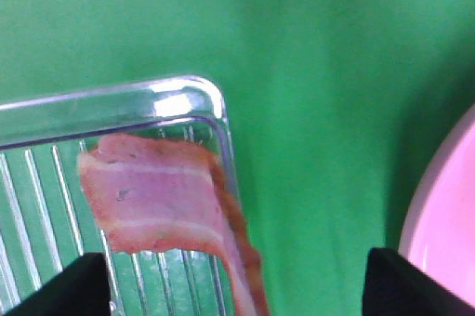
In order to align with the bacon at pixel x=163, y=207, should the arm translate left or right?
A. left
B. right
A
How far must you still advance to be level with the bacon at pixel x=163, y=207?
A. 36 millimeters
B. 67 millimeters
B
